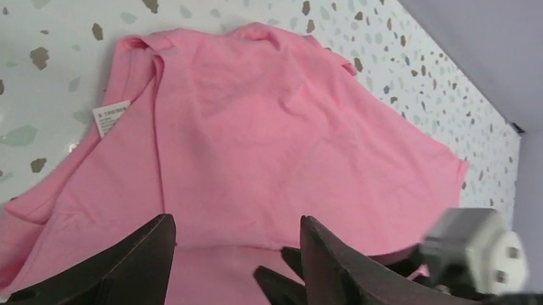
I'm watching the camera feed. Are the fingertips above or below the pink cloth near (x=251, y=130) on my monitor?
Below
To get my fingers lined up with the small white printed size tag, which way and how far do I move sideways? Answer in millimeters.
110 mm left
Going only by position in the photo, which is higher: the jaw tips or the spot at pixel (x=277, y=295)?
The jaw tips
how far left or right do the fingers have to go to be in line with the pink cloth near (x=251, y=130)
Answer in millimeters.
5 mm right
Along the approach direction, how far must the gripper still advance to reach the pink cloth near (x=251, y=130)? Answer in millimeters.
Around 198 mm
